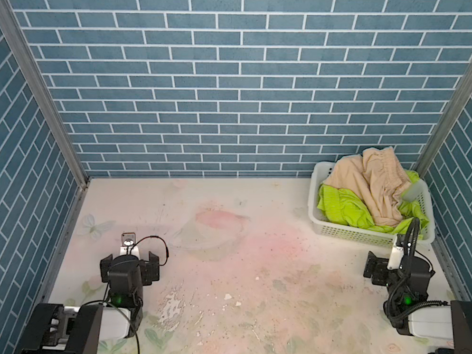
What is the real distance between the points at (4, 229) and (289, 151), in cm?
86.2
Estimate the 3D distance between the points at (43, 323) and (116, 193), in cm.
78.9
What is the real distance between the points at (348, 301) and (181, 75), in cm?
78.5
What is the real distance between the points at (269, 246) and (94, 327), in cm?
64.9
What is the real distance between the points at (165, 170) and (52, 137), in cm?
37.3
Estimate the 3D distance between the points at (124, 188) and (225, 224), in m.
0.406
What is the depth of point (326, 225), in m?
1.015
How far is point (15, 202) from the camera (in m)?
0.908
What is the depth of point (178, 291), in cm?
96.8
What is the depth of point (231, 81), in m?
1.001
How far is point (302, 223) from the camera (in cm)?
111.4
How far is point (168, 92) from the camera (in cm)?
103.0
